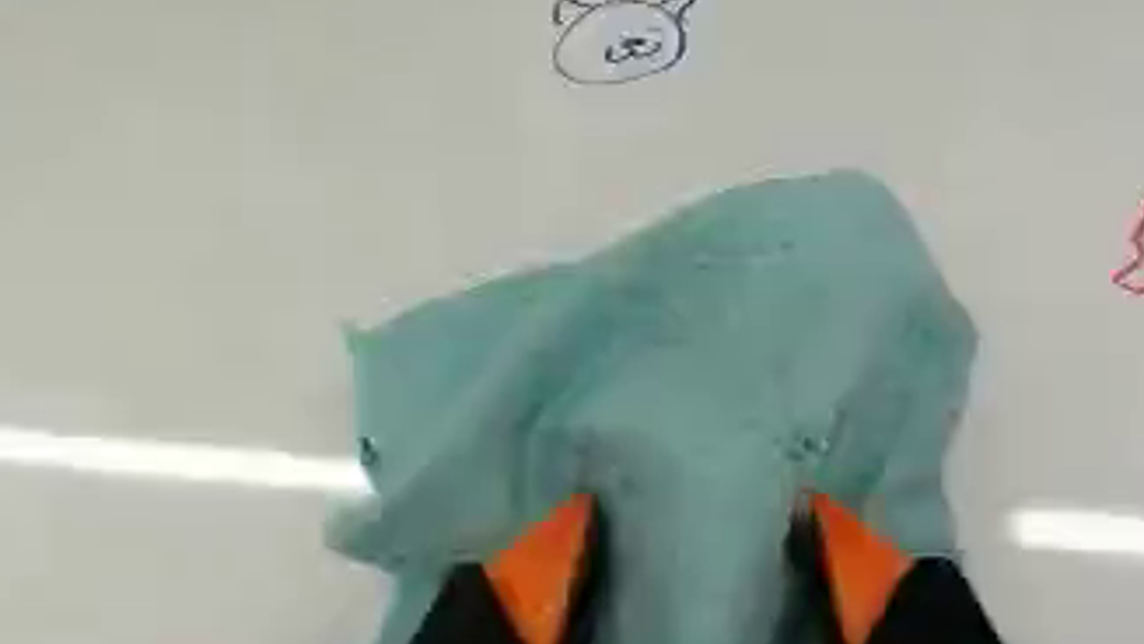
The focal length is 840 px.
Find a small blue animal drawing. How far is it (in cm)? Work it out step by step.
Location: (617, 40)
Opposite edges: (556, 42), (682, 35)
Size in the image = √((682 - 556)² + (42 - 35)²) = 126 px
Real size ≈ 5.3 cm
Depth = focal length × real size / size in the image = 840 × 5.3 / 126 = 35.3 cm
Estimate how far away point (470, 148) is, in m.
0.317
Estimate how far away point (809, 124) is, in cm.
32.1
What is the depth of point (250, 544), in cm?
22.6
